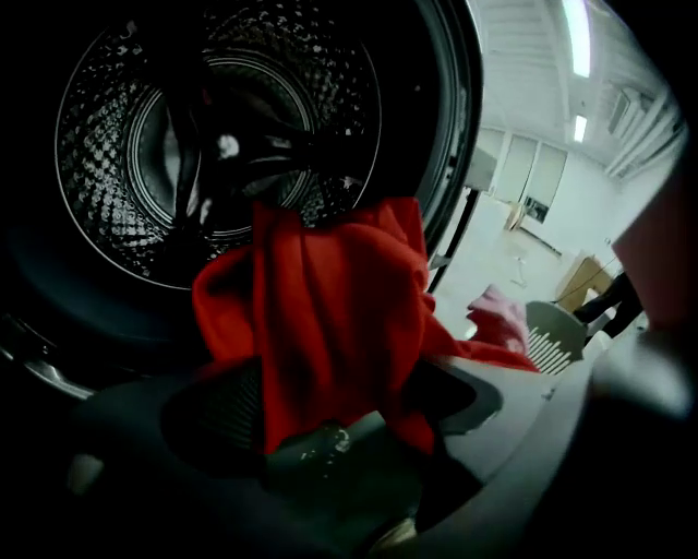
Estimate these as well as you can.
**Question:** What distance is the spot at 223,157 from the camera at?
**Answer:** Depth: 32.0 cm.

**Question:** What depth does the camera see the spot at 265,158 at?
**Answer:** Maybe 38.1 cm.

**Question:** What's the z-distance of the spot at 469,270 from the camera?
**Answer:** About 133.0 cm.

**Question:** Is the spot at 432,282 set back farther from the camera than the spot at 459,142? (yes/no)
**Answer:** yes

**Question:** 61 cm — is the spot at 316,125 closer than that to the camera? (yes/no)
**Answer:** yes

